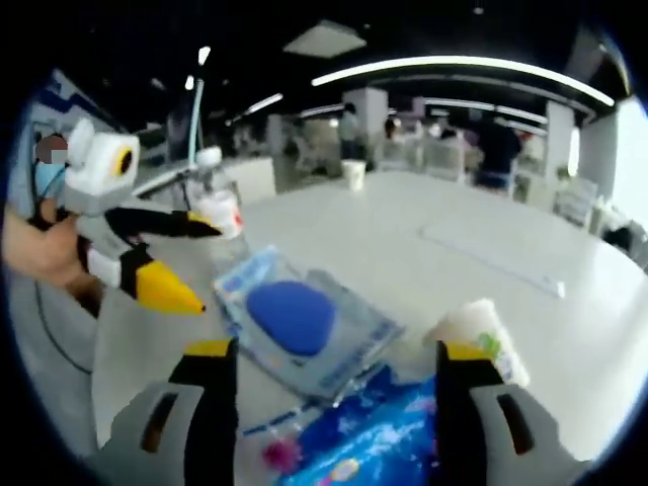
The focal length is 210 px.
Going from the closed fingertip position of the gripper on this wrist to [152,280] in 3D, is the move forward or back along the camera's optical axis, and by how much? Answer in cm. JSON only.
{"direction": "back", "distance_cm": 3.3}

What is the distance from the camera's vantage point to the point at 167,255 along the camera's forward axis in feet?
1.12

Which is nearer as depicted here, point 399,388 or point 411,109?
point 399,388

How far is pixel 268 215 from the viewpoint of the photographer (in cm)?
49.7

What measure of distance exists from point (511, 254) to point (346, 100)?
193.04 inches

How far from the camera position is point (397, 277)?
27.2cm

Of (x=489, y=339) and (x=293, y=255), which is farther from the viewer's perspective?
(x=293, y=255)

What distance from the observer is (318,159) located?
3.81 m

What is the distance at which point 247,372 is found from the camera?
158mm

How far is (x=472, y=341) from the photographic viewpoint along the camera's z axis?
115mm

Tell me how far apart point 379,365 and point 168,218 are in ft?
0.83

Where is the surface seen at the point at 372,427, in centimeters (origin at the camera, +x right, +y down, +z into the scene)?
(2.3, 10.9, 9.4)

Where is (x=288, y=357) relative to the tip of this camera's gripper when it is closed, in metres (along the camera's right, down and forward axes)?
(-0.052, 0.042, 0.040)

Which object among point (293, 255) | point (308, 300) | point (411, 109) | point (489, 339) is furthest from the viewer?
point (411, 109)

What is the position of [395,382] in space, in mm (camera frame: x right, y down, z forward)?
(45, 101, 132)

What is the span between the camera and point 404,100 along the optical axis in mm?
2736

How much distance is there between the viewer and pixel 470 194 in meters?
0.63

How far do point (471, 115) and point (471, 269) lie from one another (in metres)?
3.22

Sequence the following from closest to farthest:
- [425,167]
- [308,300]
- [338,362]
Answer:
[338,362] → [308,300] → [425,167]

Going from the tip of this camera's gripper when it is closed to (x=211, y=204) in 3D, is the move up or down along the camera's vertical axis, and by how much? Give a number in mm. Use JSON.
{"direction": "up", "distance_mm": 107}

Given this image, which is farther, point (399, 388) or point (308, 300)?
point (308, 300)

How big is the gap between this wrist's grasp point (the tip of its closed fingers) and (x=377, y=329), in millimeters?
70

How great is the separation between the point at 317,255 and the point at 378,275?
0.10 metres

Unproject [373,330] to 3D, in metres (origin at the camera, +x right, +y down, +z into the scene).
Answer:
(0.036, 0.078, 0.188)

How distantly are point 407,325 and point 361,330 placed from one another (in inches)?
2.03

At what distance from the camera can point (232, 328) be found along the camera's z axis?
197mm

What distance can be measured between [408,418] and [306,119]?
4.94m
